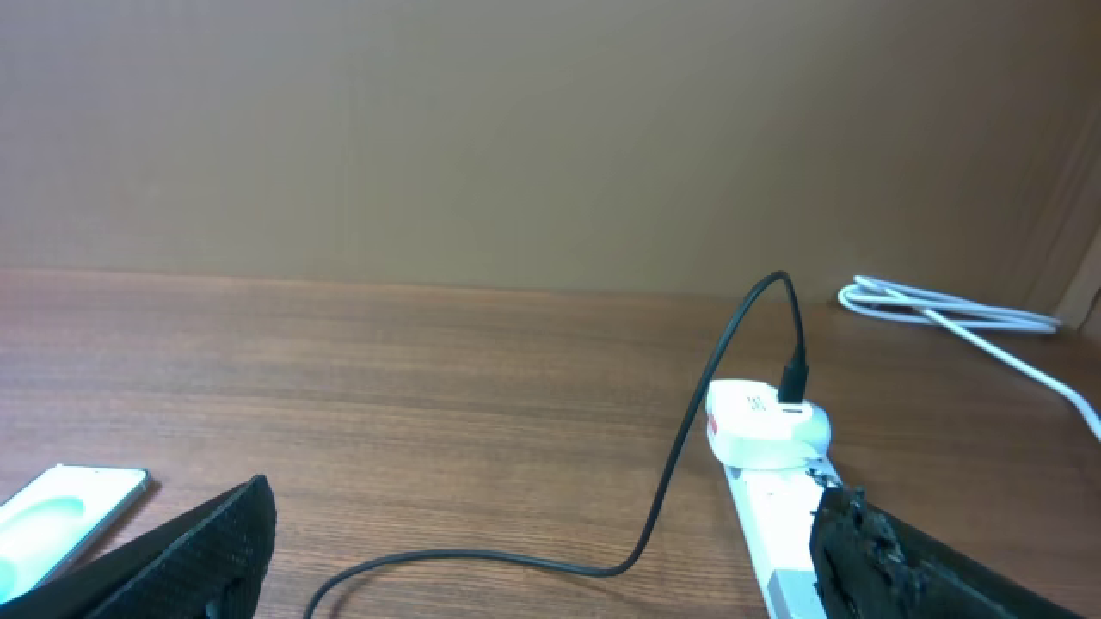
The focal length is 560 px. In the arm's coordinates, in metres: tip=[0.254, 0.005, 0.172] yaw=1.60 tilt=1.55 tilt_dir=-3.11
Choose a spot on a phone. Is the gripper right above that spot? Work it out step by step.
Phone: at (59, 514)
Spot straight below the gripper: below the image
Offset right in the image ≈ -0.273 m
Offset up in the image ≈ 0.162 m
Image right, in the arm's axes = (cos(yaw), sin(yaw)) = (cos(1.60), sin(1.60)) = (-0.029, 1.000)
Image up, in the arm's axes = (-sin(yaw), cos(yaw)) = (-1.000, -0.029)
Move = offset right * image right + offset up * image up = -0.273 * (-0.029, 1.000) + 0.162 * (-1.000, -0.029) = (-0.154, -0.278) m
Goal = tip + move = (0.254, 0.005) + (-0.154, -0.278) = (0.100, -0.273) m
Length of the move = sqrt((-0.154)^2 + (-0.278)^2) = 0.318 m
Lined up (within 0.02 m)? 0.318 >= 0.02, so no
